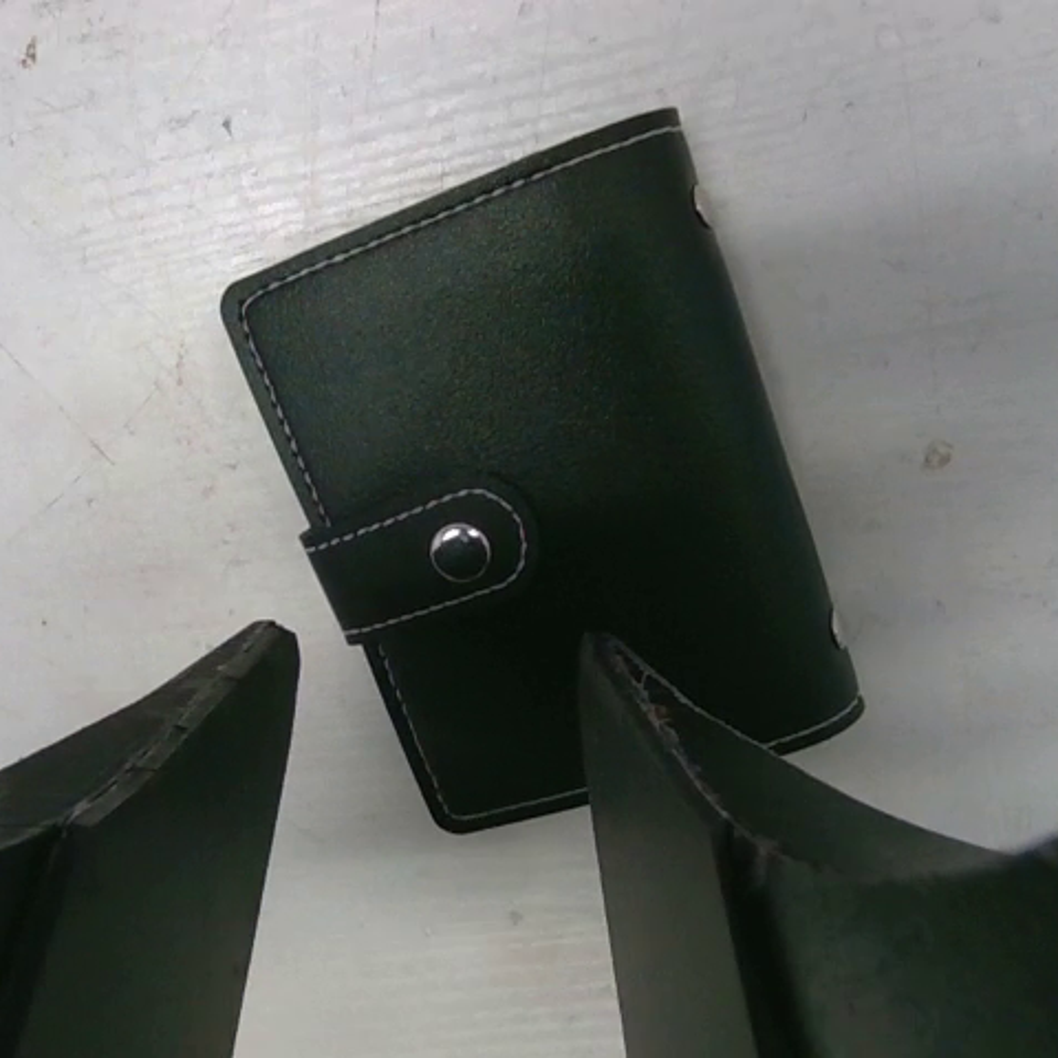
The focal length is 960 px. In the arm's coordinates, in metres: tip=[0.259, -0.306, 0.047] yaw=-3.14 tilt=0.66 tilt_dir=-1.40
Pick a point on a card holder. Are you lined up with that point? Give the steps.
Card holder: pixel (538, 441)
Spot straight below the gripper: (443, 627)
Error right in the image ~ 0.015 m
Error up in the image ~ 0.031 m
Image right, in the arm's axes = (cos(yaw), sin(yaw)) = (cos(-3.14), sin(-3.14)) = (-1.000, -0.002)
Image up, in the arm's axes = (-sin(yaw), cos(yaw)) = (0.002, -1.000)
Move = error right * image right + error up * image up = 0.015 * (-1.000, -0.002) + 0.031 * (0.002, -1.000) = (-0.015, -0.031) m
Target = tip + move = (0.259, -0.306) + (-0.015, -0.031) = (0.244, -0.337) m
Length of the move = sqrt((-0.015)**2 + (-0.031)**2) = 0.034 m
Lined up (within 0.02 m)? 0.034 >= 0.02, so no
